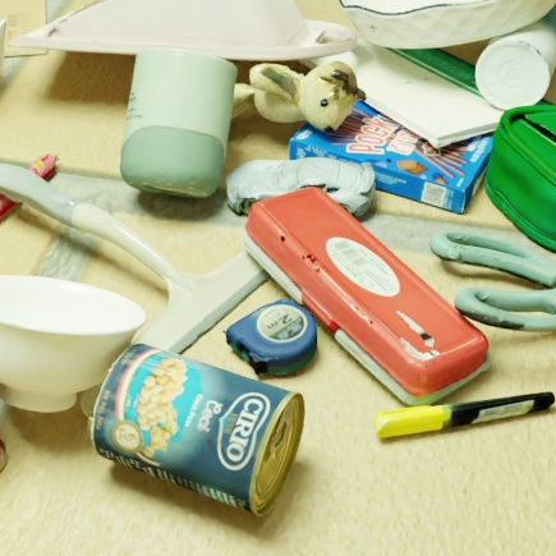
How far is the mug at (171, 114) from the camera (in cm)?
94.4
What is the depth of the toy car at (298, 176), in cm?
94.4
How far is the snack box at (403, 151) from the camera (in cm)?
99.3
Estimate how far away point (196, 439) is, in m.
0.672
